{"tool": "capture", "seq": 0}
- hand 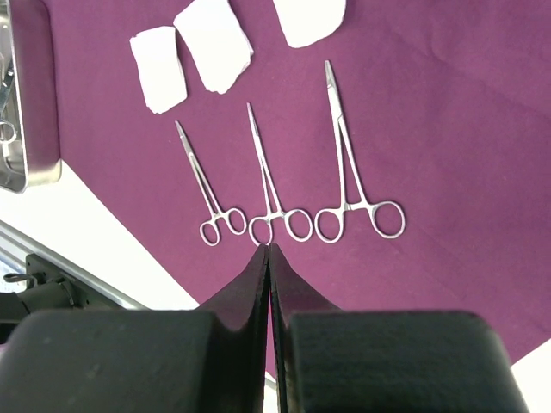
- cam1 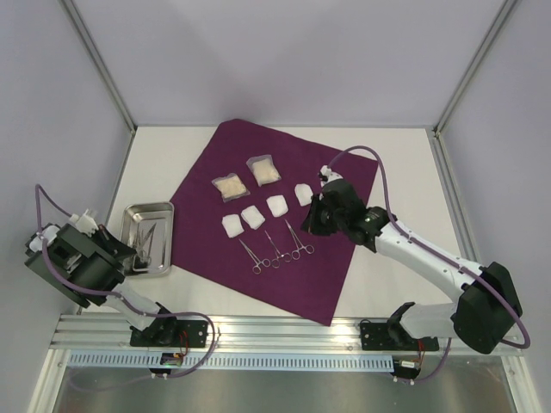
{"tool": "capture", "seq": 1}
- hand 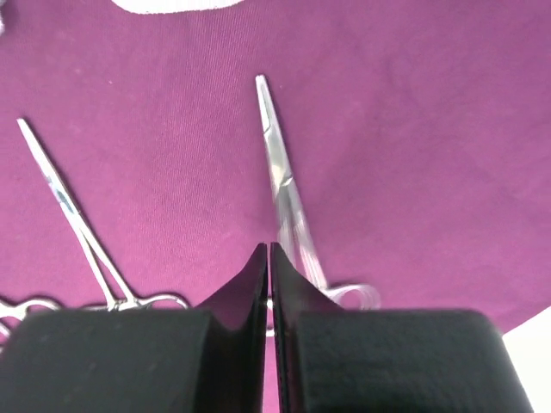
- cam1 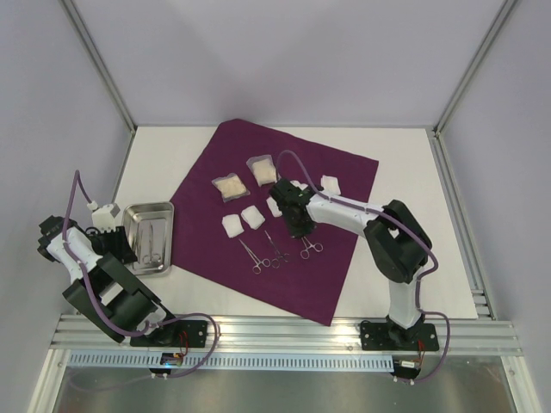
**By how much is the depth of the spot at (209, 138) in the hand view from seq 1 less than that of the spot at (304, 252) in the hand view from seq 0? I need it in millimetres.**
155

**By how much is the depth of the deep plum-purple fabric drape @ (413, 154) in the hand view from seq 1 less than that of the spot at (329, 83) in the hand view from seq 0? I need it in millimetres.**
107

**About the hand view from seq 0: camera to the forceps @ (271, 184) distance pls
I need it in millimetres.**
289

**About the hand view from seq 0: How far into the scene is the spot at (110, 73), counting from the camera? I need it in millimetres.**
359

